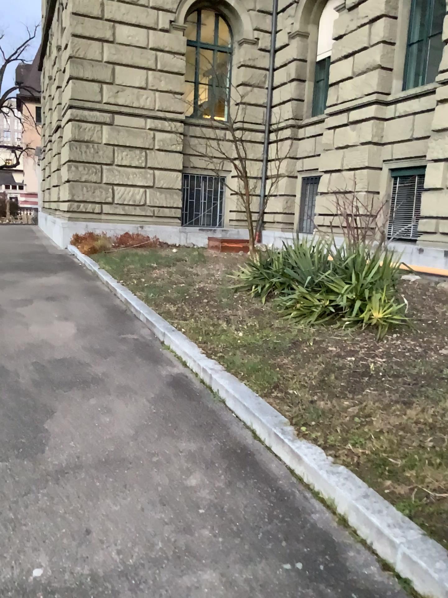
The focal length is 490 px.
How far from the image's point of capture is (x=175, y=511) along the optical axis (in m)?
2.16

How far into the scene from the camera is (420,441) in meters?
2.49

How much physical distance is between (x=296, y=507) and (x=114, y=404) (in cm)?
149

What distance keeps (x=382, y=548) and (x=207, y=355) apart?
2.36m

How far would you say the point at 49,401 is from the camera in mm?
3242

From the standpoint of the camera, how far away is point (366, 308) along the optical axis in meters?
5.00

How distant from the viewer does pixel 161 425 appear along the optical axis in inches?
117

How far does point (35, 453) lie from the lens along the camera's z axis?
2.60 meters

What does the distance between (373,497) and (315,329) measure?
8.98 feet

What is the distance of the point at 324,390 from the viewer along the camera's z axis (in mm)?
3234

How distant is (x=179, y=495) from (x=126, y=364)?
188 centimetres

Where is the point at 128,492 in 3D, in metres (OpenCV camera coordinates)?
(-0.44, 0.92, 2.28)

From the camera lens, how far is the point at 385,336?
4543 mm

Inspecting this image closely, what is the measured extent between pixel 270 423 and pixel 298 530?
2.63 ft

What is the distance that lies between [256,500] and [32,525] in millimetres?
966

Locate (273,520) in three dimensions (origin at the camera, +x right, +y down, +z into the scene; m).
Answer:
(0.21, 0.98, 2.12)

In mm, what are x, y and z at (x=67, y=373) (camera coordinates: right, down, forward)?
(-1182, 618, 3752)

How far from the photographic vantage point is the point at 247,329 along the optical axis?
15.7ft
